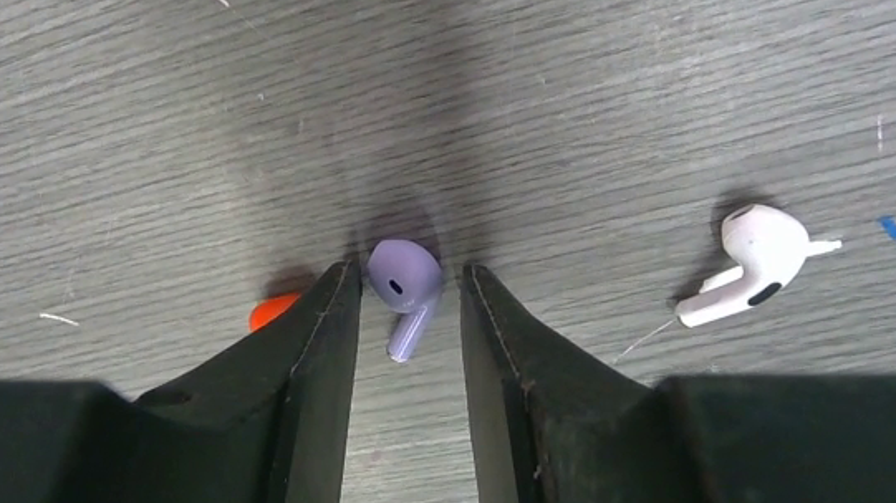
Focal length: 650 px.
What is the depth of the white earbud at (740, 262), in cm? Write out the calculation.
Actual span: about 3.1 cm
Edge pixels: (676, 309), (797, 222)
Span in pixels = sqrt((797 - 676)^2 + (309 - 222)^2) = 149 px
Distance from the camera = focal length * actual span / span in pixels = 650 * 3.1 / 149 = 13.5 cm
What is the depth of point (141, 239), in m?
0.151
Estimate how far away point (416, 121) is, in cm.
13.4
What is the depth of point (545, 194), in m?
0.139
